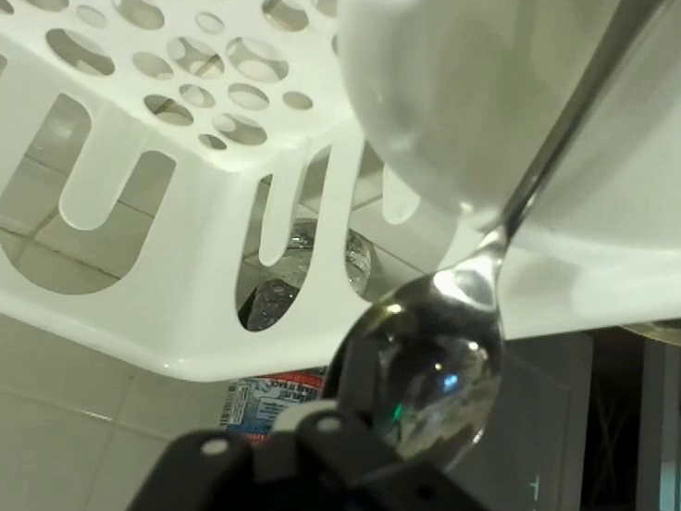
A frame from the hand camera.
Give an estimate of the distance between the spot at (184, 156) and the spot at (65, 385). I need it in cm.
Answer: approximately 29.7 centimetres
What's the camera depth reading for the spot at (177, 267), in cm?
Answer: approximately 33.5 centimetres
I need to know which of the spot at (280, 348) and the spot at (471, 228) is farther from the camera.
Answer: the spot at (280, 348)
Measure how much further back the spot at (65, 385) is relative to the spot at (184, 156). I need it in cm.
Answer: approximately 21.1 centimetres
